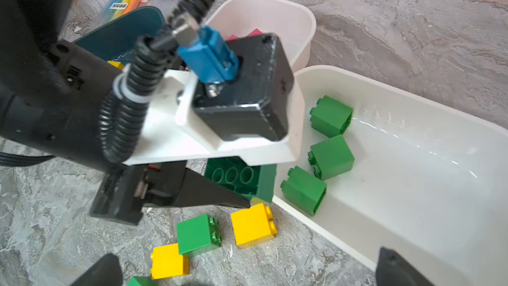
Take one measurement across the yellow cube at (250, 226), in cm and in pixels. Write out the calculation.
Actual size ≈ 4.3 cm
Opposite edges: (233, 232), (272, 219)
Size in pixels = √((272 − 233)² + (232 − 219)²) = 41 px
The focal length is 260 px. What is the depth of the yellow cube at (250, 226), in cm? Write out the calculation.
Depth = focal length × actual size ÷ size in pixels = 260 × 4.3 ÷ 41 = 27.3 cm
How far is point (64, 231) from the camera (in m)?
0.365
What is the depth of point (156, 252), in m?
0.306
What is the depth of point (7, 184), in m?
0.433
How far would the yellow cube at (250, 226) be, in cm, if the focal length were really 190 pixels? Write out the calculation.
Depth = focal length × actual size ÷ size in pixels = 190 × 4.3 ÷ 41 = 19.9 cm
